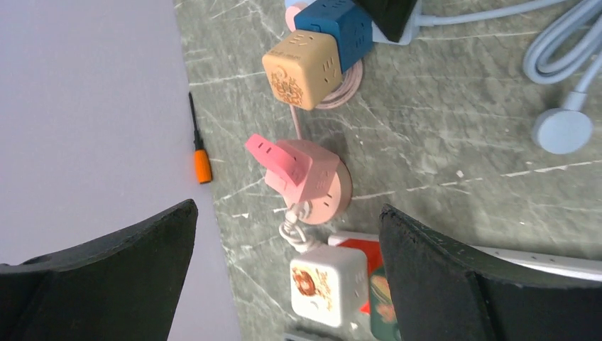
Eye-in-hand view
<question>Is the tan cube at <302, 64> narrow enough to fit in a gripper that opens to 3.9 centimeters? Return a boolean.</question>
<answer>false</answer>
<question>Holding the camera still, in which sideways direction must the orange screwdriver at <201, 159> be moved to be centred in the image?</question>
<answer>right</answer>
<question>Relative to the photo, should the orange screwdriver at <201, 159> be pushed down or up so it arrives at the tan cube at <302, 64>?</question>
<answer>up</answer>
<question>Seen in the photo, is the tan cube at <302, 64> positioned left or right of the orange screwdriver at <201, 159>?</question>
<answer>right</answer>
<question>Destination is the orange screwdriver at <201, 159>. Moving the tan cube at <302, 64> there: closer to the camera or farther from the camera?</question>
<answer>farther</answer>
